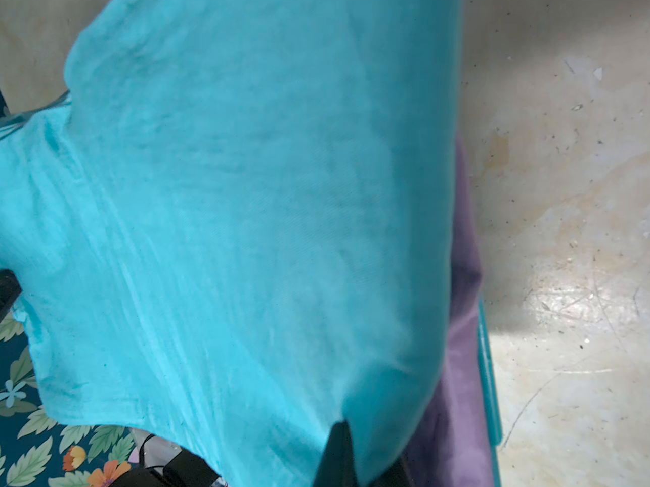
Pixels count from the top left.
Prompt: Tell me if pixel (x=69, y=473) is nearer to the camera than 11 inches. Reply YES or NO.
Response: NO

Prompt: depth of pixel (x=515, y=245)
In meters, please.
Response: 0.206 meters

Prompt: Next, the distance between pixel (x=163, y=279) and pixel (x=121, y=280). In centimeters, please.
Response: 4.9 centimeters

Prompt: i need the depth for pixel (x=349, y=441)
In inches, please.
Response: 3.2 inches

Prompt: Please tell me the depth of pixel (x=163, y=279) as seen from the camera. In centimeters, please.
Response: 16.4 centimeters

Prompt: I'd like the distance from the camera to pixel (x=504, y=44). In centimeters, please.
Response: 18.0 centimeters

